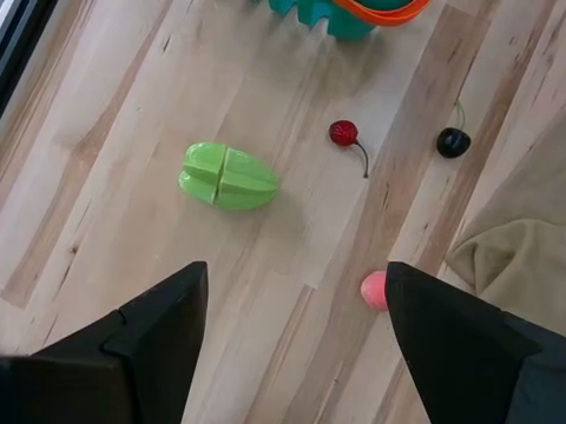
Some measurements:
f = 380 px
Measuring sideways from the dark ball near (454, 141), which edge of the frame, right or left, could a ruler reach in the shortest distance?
right
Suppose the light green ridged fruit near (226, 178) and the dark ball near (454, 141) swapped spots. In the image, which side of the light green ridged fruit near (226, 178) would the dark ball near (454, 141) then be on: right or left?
left
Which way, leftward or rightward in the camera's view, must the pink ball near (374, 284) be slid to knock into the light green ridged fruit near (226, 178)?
leftward
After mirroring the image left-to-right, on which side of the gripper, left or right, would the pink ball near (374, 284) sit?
left
